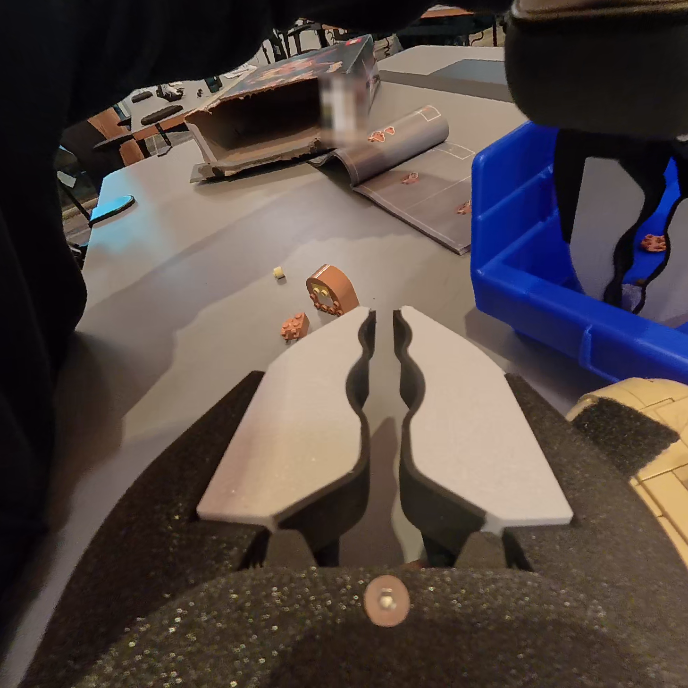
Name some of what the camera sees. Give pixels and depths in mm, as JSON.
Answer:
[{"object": "open booklet", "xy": [413, 180], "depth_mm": 383}, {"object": "grey desk", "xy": [226, 229], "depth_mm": 453}, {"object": "torn cardboard box", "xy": [265, 116], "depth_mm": 746}, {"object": "small brown studded brick", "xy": [295, 325], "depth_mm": 270}, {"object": "blue bin", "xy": [545, 317], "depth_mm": 162}]

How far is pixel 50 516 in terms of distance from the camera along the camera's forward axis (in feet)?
0.79

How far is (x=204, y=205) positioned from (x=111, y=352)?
0.27m

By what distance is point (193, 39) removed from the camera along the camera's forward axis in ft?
0.72

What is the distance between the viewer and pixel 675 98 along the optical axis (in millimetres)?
55

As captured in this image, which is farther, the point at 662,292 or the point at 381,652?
the point at 662,292

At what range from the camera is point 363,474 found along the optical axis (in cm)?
7.3

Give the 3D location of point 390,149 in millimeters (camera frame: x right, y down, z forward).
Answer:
(53, -211, 403)

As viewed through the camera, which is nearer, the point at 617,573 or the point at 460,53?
the point at 617,573

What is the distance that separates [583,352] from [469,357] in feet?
0.28

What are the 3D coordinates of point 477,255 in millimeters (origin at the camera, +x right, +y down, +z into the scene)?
(67, -44, 180)

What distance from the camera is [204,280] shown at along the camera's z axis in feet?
1.26

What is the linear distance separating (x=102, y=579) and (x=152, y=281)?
40.3cm

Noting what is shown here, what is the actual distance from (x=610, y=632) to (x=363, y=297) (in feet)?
0.83

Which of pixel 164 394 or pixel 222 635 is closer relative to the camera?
pixel 222 635

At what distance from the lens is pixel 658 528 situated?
0.06 metres

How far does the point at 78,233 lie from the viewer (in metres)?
3.00

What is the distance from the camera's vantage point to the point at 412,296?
269 millimetres
